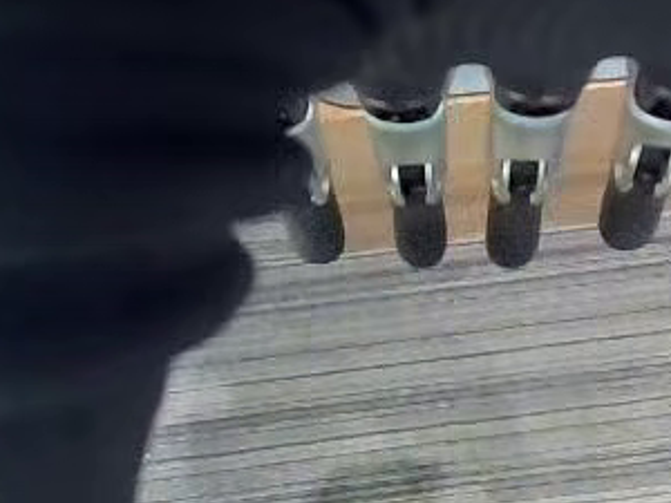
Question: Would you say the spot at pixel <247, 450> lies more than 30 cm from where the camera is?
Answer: Yes

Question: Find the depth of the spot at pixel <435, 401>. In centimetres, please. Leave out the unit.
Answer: 57

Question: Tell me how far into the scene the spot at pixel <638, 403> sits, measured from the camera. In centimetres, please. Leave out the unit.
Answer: 54

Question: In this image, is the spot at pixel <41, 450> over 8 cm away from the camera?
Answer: No

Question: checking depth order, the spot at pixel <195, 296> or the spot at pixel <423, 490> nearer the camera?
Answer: spot at pixel <195, 296>

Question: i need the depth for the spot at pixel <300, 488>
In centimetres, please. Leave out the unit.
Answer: 57

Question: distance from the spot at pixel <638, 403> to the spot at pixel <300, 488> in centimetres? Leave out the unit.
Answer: 28

